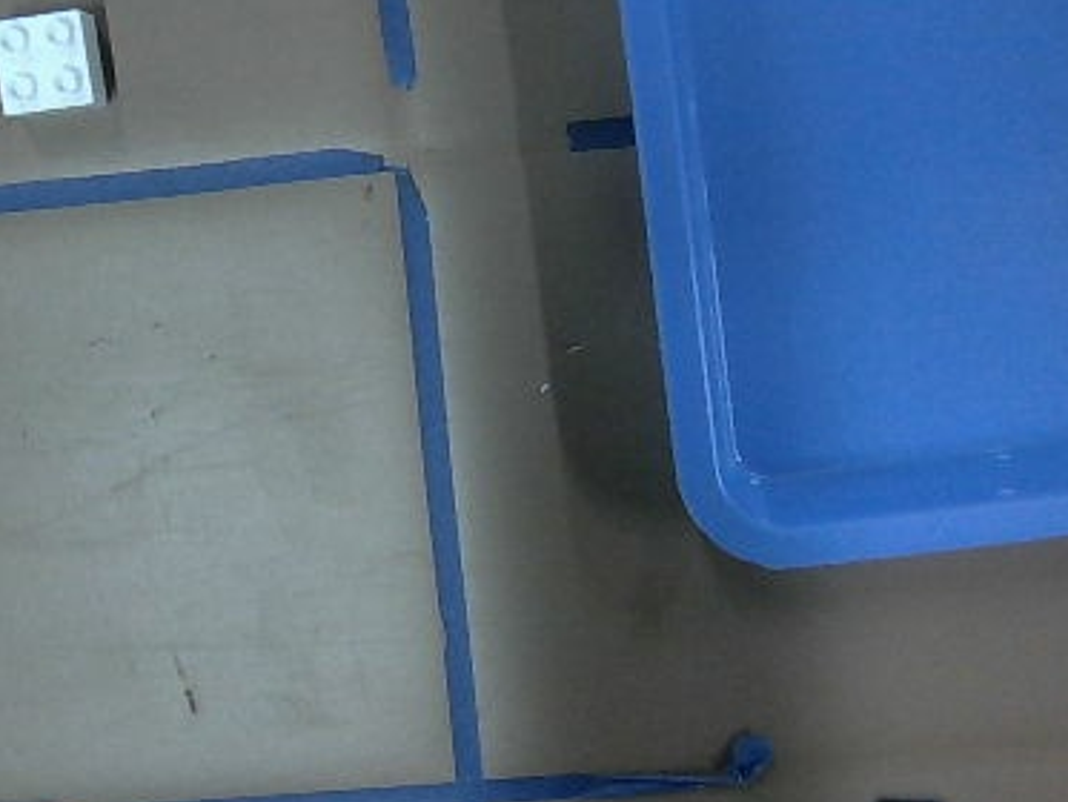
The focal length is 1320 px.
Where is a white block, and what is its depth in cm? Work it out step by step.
Location: (47, 55)
Edges: (40, 16), (56, 110)
Size in the image = √((56 - 40)² + (110 - 16)²) = 95 px
Physical size ≈ 3.2 cm
Depth = focal length · physical size / size in the image = 1320 · 3.2 / 95 = 44.5 cm
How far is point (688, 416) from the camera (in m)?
0.44
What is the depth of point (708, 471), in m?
0.45
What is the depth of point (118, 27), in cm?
47.1
